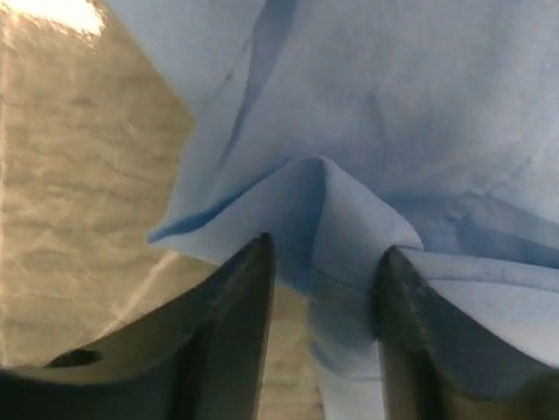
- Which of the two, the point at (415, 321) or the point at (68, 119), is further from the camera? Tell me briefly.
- That's the point at (68, 119).
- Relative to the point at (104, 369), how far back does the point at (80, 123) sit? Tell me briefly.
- I'd say 0.087 m.
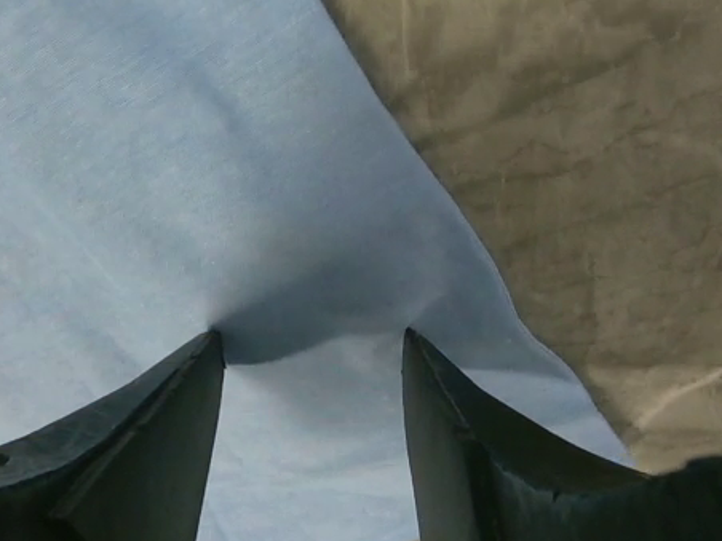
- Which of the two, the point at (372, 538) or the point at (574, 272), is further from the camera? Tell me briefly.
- That's the point at (372, 538).
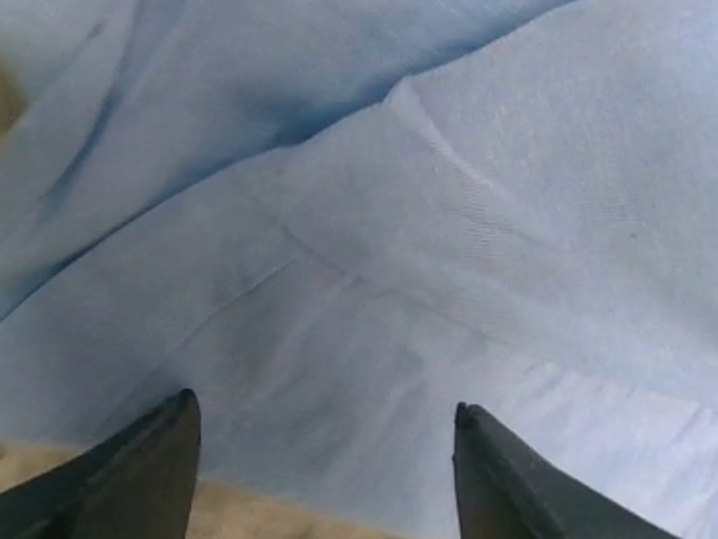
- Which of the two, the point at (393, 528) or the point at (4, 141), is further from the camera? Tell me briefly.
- That's the point at (393, 528).
